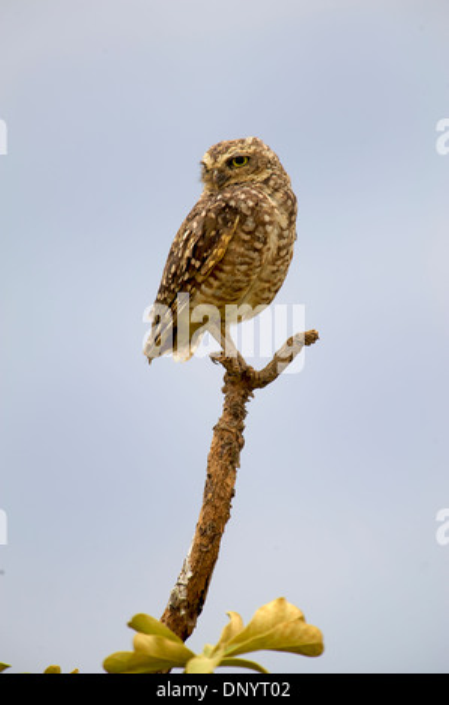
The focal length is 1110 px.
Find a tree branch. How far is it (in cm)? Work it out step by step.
Position in the image: (221, 480)
Opposite edges: (176, 633), (293, 336)
Size in pixels = sqrt((293 - 176)**2 + (633 - 336)**2) = 319 px
Real size ~ 25.5 cm
Distance = focal length * real size / size in pixels = 1110 * 25.5 / 319 = 88.7 cm
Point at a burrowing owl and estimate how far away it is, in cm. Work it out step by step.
Position in the image: (226, 248)
Opposite edges: (177, 356), (271, 152)
Size in pixels = sqrt((271 - 177)**2 + (356 - 152)**2) = 225 px
Real size ~ 21.9 cm
Distance = focal length * real size / size in pixels = 1110 * 21.9 / 225 = 108.0 cm
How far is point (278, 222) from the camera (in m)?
1.071
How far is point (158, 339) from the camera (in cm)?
110.8
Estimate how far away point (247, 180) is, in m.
1.096
